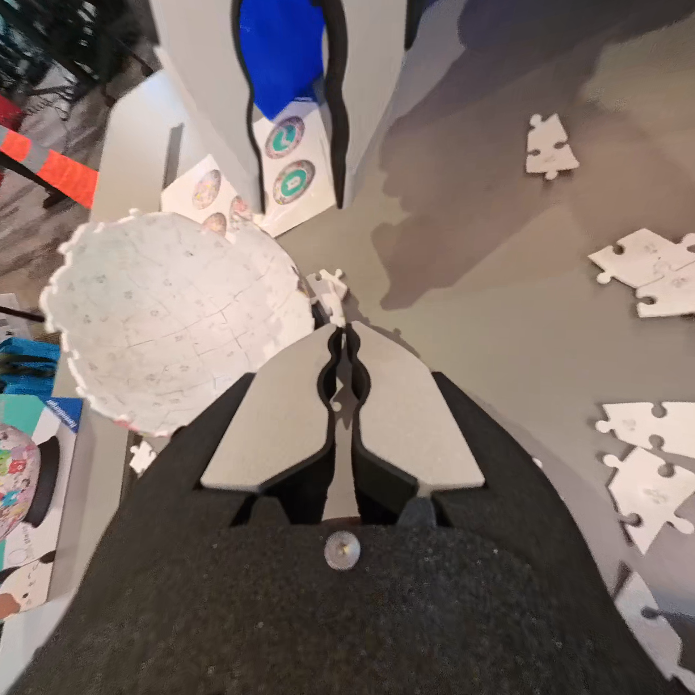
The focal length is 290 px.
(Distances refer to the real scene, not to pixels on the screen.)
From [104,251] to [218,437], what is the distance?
153 millimetres

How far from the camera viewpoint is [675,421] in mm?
129

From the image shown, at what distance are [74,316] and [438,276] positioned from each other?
209 millimetres

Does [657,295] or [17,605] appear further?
[17,605]

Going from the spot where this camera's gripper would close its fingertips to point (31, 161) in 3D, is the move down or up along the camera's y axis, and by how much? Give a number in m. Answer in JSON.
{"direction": "up", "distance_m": 0.762}

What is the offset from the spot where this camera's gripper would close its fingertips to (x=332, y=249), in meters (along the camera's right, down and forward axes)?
(-0.010, -0.067, 0.086)

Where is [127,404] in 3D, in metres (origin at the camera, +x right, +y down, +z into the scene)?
(-0.122, 0.031, 0.162)

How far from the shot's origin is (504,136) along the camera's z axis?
19.1 centimetres

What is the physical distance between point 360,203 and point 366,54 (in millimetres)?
131

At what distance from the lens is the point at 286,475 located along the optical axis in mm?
65

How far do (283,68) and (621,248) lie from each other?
0.997 feet

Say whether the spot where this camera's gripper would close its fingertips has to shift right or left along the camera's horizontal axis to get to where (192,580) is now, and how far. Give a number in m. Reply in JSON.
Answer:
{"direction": "left", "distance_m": 0.023}

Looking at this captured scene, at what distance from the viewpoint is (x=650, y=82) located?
163 millimetres

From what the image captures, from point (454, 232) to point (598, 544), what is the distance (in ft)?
0.59

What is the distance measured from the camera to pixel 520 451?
70mm

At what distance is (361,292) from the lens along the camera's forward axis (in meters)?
0.21

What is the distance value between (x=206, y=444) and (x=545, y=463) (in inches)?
6.19

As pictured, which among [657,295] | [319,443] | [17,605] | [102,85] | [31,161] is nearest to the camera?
[319,443]

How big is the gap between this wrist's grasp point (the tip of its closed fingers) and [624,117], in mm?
199

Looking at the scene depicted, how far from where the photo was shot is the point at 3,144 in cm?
114.5

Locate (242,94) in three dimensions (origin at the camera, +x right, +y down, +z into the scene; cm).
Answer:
(-3.4, -8.3, 9.6)

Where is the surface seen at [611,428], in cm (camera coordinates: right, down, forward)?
(12.4, 3.8, 13.6)

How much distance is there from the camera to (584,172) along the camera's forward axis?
16.7cm

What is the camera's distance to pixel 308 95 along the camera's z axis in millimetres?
279

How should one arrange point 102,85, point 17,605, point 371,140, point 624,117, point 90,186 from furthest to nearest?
point 102,85, point 90,186, point 17,605, point 624,117, point 371,140

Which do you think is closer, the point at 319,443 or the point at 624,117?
the point at 319,443

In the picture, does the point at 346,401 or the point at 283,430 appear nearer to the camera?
the point at 283,430
